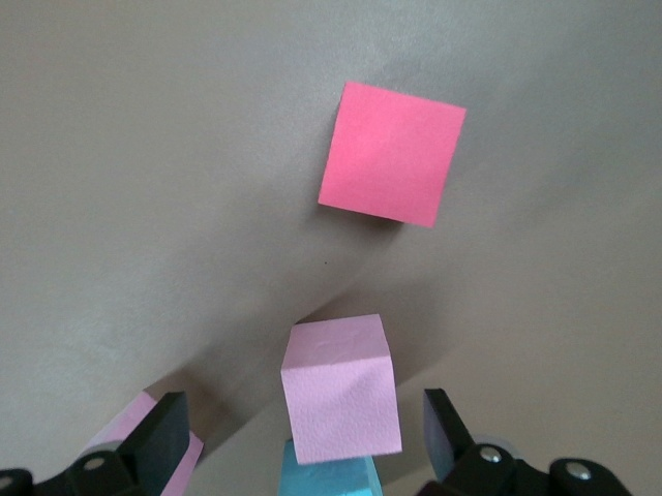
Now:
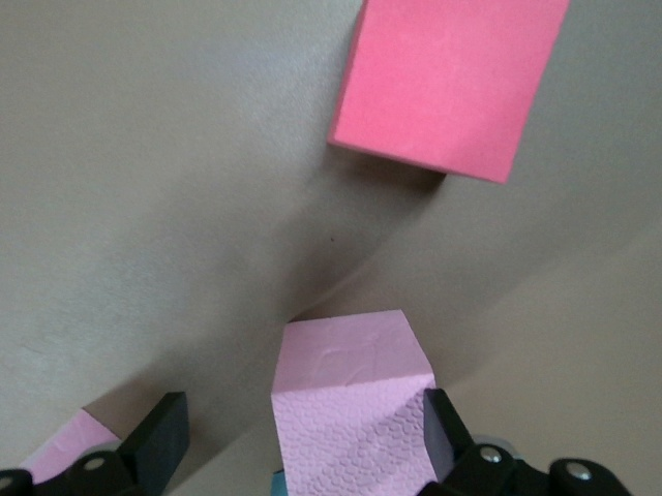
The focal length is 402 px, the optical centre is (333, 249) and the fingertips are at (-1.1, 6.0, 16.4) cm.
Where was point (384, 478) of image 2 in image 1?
[359, 431]
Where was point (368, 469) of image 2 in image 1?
[349, 425]
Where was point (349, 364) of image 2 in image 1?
[335, 351]
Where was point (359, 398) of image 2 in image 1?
[340, 373]
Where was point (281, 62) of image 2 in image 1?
[286, 138]
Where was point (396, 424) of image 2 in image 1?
[366, 391]
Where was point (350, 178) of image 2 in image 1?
[337, 219]
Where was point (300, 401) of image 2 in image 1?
[300, 375]
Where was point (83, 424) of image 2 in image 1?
[144, 401]
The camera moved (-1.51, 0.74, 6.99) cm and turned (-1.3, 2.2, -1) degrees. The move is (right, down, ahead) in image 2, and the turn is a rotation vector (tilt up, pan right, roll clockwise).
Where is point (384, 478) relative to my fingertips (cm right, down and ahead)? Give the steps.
Same point in image 1: (359, 431)
Lens distortion: small
With the camera's turn undone = (359, 431) rotated by (1.3, -2.2, 1) degrees = (340, 420)
Disparity in y = 420 - 478 = -58 px
Pixels from centre = 420 - 249 = 171 px
Depth = (focal length × move down - pixels from centre × move ahead) / disparity = (402 × 0.74 - 171 × 6.99) / (-58) = (297.48 - 1195.29) / (-58) = -897.81 / (-58) = 15.5 cm
Right of the camera = (x - centre x) × depth / focal length = (384 - 333) × 15.5 / 402 = 2.0 cm
Down from the camera = (y - centre y) × depth / focal length = (478 - 249) × 15.5 / 402 = 8.8 cm
From the fingertips = (right, down, depth) - fingertips = (2.0, 8.8, 15.5) - (-1.1, 6.0, 16.4) = (3.1, 2.8, -0.9) cm
Between the fingers? no
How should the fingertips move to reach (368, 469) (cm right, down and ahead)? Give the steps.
Same point in image 1: (349, 425)
Lens distortion: small
With the camera's turn undone = (349, 425) rotated by (1.3, -2.2, 1) degrees = (331, 414)
Disparity in y = 414 - 469 = -55 px
Pixels from centre = 414 - 249 = 165 px
Depth = (focal length × move down - pixels from centre × move ahead) / disparity = (402 × 0.74 - 165 × 6.99) / (-55) = (297.48 - 1153.35) / (-55) = -855.87 / (-55) = 15.6 cm
Right of the camera = (x - centre x) × depth / focal length = (368 - 333) × 15.6 / 402 = 1.4 cm
Down from the camera = (y - centre y) × depth / focal length = (469 - 249) × 15.6 / 402 = 8.5 cm
From the fingertips = (right, down, depth) - fingertips = (1.4, 8.5, 15.6) - (-1.1, 6.0, 16.4) = (2.5, 2.5, -0.8) cm
Between the fingers? no
